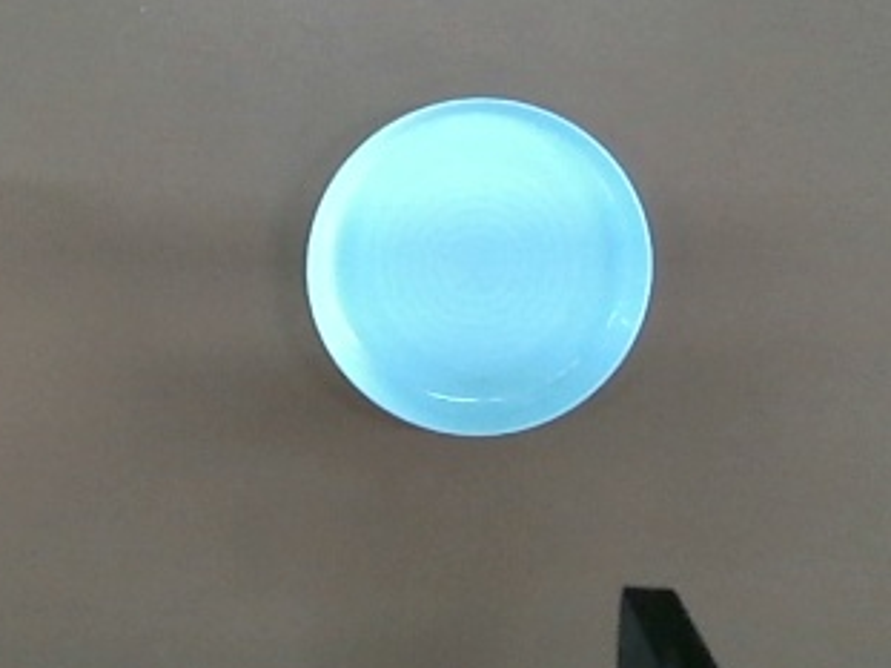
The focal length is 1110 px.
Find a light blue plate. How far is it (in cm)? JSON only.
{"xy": [479, 268], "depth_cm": 60.8}
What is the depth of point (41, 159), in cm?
60.7
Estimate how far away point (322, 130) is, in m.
0.602
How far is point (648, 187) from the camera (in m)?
0.603
